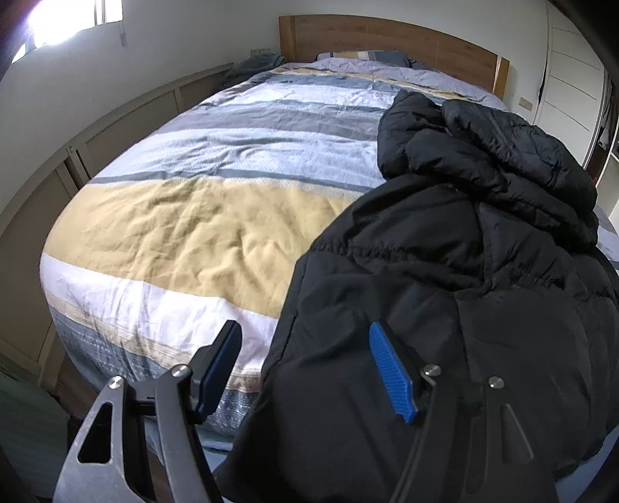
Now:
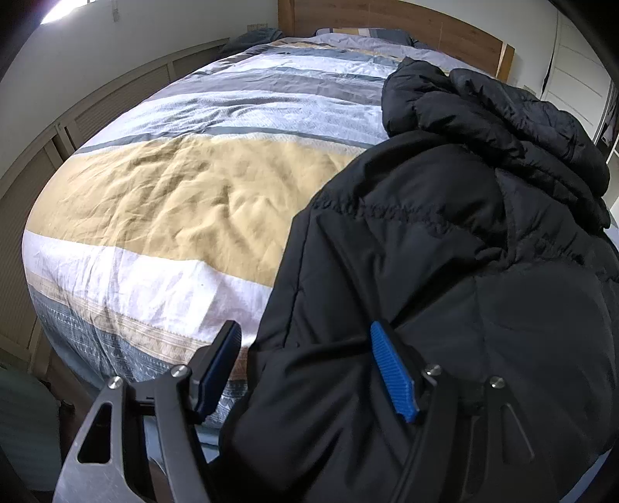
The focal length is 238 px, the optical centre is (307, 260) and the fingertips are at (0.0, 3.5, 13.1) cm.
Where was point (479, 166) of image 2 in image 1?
[461, 205]
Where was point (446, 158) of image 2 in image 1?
[430, 201]
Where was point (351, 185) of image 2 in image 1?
[342, 230]
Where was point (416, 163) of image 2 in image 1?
[402, 207]
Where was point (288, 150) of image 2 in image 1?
[292, 196]
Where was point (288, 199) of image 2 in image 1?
[294, 243]
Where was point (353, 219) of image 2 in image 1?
[343, 258]
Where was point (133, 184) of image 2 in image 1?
[154, 223]
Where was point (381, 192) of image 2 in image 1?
[367, 235]
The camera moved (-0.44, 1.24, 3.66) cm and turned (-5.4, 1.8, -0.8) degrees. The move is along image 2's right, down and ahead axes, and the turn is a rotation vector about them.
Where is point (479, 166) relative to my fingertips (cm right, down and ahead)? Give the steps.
Same point in image 1: (461, 205)
Lens distortion: too large to triangulate
Depth by eye ≈ 15.1 cm
Right of the camera ≈ 14.6 cm
Down from the camera ≈ -8.0 cm
Offset = (right, down, depth) - fingertips = (14.6, -8.0, 15.1) - (0.0, 3.5, 13.1) = (14.6, -11.5, 2.0) cm
Between the fingers? no
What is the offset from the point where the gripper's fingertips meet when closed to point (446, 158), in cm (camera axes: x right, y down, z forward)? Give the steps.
Same point in image 1: (430, 201)
Lens distortion: too large to triangulate
Depth by eye ≈ 15.4 cm
Right of the camera ≈ 11.2 cm
Down from the camera ≈ -8.2 cm
Offset = (right, down, depth) - fingertips = (11.2, -8.2, 15.4) - (0.0, 3.5, 13.1) = (11.2, -11.7, 2.3) cm
Between the fingers? no
